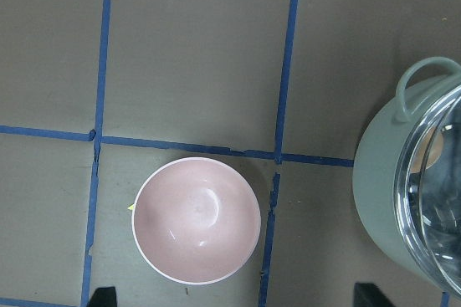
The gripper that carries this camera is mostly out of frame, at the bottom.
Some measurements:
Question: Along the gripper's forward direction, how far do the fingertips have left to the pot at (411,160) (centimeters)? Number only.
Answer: 21.9

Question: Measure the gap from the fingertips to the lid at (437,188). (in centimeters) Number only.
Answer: 40.2

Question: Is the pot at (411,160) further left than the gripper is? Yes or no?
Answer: No

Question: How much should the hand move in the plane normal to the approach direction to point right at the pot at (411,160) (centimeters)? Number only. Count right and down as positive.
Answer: (19.0, -3.1)

